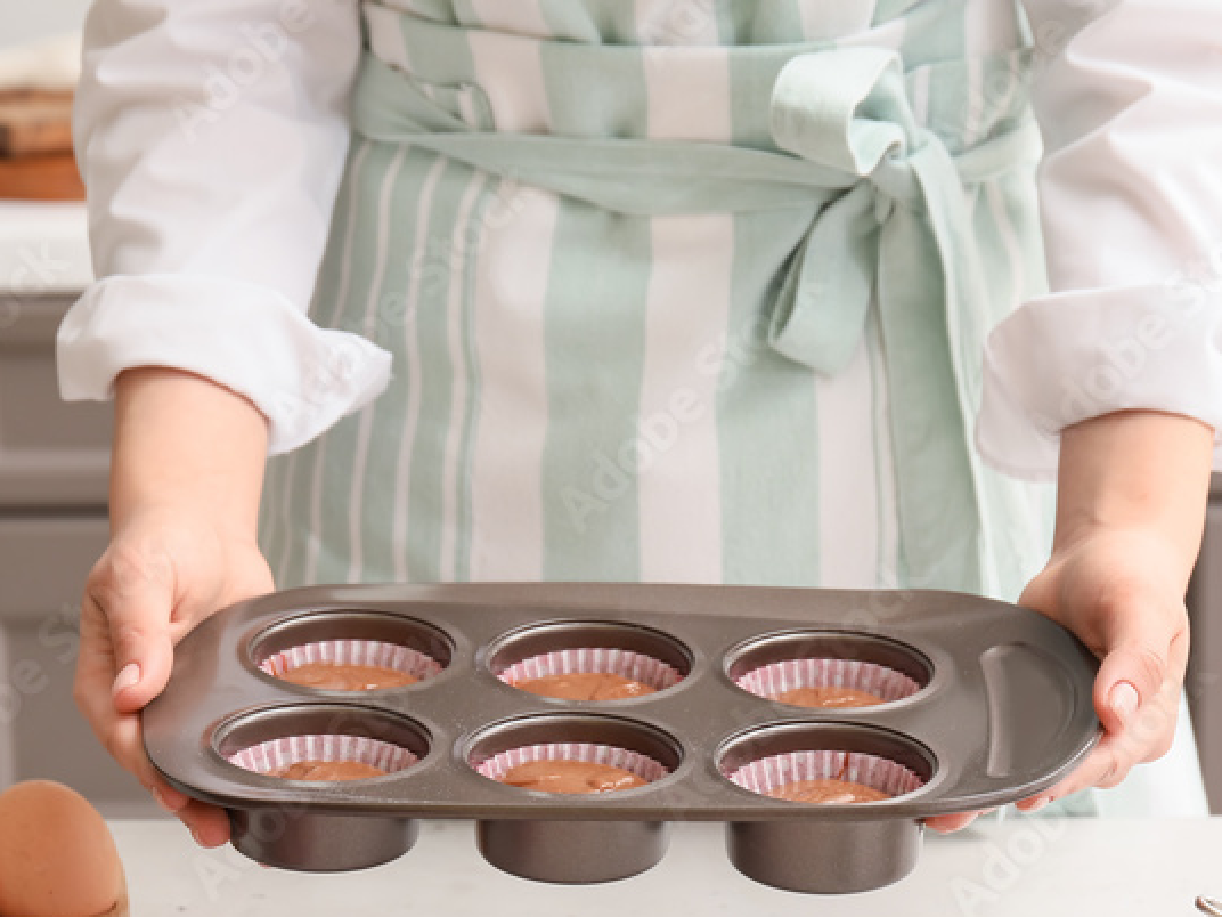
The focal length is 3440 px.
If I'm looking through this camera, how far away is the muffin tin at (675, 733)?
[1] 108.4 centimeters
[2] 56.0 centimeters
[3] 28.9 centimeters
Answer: 1
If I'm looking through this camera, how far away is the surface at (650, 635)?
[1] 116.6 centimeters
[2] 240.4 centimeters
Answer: 1
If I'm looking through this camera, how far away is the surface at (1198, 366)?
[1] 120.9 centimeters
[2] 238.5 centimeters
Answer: 1
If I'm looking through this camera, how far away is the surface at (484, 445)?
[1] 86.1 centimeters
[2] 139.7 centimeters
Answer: 2
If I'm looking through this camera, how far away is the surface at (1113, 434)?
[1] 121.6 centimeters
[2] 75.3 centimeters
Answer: 1
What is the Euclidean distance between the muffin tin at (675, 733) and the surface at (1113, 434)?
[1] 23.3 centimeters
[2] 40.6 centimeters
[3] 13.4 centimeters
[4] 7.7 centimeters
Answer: 1
